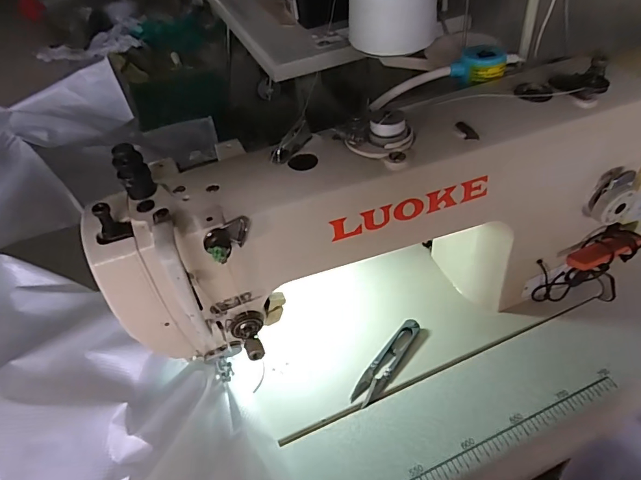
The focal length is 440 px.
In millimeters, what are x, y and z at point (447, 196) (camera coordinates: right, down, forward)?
(95, -32, 324)

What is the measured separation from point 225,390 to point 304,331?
99mm

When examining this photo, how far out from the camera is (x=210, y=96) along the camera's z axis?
268.5 centimetres

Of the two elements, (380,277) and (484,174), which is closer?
(484,174)

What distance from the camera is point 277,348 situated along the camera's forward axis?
463 millimetres

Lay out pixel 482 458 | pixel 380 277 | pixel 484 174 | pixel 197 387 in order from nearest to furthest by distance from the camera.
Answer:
1. pixel 484 174
2. pixel 482 458
3. pixel 197 387
4. pixel 380 277

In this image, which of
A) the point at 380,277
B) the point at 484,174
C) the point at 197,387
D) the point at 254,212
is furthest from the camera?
the point at 380,277

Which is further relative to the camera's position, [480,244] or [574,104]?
[480,244]

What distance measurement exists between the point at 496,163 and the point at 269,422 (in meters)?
0.293

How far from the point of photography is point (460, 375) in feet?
1.381

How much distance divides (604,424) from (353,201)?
0.349 m

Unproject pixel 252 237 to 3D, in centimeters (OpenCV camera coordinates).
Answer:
(-4.4, -0.1, 29.1)

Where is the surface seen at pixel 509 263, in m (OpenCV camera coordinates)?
(0.182, 0.023, 0.414)

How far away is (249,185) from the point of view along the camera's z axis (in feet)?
0.985

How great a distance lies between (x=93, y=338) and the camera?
0.411m

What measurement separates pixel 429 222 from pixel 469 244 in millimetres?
142

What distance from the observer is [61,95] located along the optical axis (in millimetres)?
1424

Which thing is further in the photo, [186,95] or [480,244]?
[186,95]

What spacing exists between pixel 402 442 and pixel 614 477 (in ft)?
1.284

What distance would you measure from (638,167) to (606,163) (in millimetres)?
35

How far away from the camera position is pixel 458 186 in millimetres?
323

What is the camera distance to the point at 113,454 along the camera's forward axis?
0.374 m

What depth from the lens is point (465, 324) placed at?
465 mm
